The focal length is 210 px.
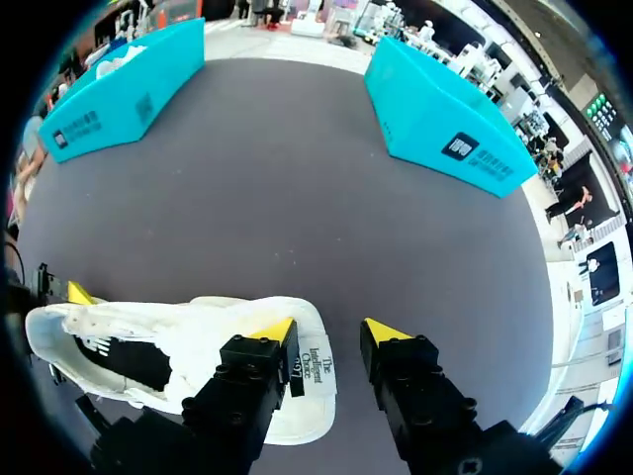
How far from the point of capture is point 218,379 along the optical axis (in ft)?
0.203

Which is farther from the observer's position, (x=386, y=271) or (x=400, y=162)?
(x=400, y=162)

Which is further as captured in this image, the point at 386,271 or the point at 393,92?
the point at 393,92

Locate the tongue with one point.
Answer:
(312, 365)

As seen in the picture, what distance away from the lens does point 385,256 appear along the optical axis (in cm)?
23.6

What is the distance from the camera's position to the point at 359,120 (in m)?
0.317

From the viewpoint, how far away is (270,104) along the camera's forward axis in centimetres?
27.8

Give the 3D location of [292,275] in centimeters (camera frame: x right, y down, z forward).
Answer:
(-3.7, 3.2, 20.0)

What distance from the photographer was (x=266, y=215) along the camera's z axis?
214 mm

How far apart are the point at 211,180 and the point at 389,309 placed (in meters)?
0.252

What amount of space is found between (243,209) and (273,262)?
0.222 feet

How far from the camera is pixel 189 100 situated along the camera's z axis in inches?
9.57

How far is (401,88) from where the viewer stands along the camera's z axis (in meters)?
0.247

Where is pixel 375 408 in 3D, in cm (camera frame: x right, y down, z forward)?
(4.9, 17.9, 17.0)

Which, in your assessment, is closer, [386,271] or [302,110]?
[386,271]

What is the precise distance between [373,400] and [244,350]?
17.4 cm

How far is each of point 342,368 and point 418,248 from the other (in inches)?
6.78

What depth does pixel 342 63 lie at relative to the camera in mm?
398
